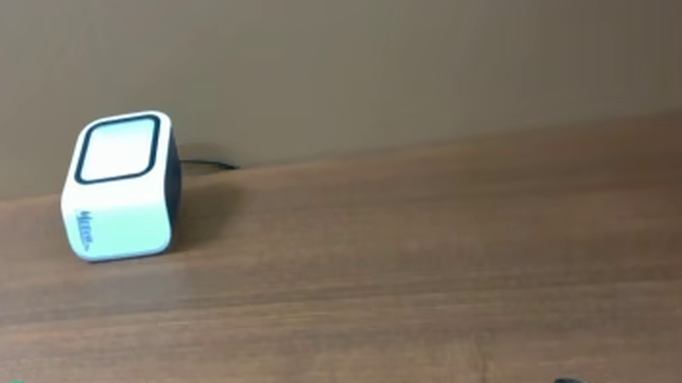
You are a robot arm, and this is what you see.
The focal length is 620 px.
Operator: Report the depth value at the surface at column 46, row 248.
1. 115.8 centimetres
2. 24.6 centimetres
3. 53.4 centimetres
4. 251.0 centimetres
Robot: 3
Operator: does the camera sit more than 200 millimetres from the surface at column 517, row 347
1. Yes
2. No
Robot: 1
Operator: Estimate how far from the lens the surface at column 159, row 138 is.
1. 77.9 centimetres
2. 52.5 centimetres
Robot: 2
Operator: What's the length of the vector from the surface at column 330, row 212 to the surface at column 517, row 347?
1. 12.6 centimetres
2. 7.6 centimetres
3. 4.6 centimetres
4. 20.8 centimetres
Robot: 4
